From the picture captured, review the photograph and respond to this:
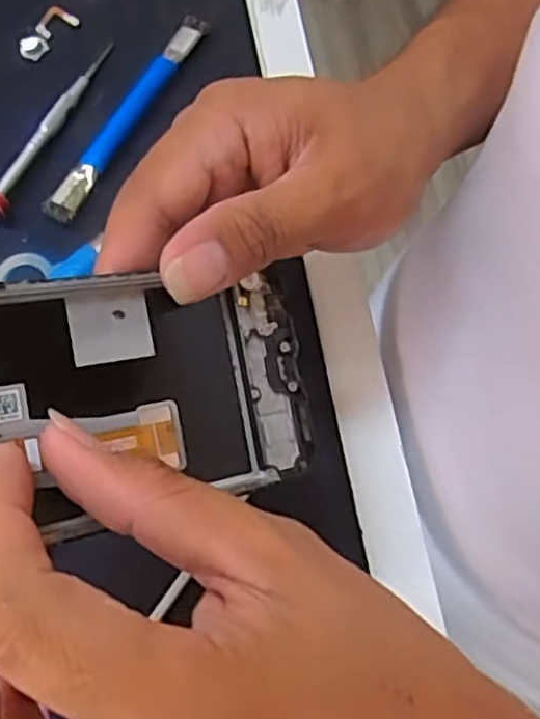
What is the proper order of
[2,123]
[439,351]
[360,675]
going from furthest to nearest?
[2,123] → [439,351] → [360,675]

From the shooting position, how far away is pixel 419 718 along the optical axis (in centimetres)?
17.6

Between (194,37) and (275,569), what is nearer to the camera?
(275,569)

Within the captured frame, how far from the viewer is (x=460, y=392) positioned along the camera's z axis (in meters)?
0.298

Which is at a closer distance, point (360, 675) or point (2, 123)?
point (360, 675)

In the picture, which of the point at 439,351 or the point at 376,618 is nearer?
the point at 376,618

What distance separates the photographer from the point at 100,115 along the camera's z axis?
0.374 m

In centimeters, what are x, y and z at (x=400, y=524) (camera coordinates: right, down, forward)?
(5.2, 6.7, 32.6)

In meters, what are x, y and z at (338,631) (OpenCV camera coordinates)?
(0.014, 0.060, 0.176)

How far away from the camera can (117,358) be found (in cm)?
21.6

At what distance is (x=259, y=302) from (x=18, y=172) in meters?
0.170

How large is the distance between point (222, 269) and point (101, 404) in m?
0.053

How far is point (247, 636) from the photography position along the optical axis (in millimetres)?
164

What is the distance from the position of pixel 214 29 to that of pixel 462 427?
247 mm

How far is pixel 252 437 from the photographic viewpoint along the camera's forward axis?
239 mm

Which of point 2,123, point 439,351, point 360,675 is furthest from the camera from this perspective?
point 2,123

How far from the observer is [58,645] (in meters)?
0.144

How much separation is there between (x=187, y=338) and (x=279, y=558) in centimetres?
7.7

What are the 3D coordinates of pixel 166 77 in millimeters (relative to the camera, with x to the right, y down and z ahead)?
(-54, -147, 376)

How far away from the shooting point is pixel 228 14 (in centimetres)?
39.9

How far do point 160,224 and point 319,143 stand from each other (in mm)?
56

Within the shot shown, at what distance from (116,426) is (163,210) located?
67mm

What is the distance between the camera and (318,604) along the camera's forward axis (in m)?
0.178
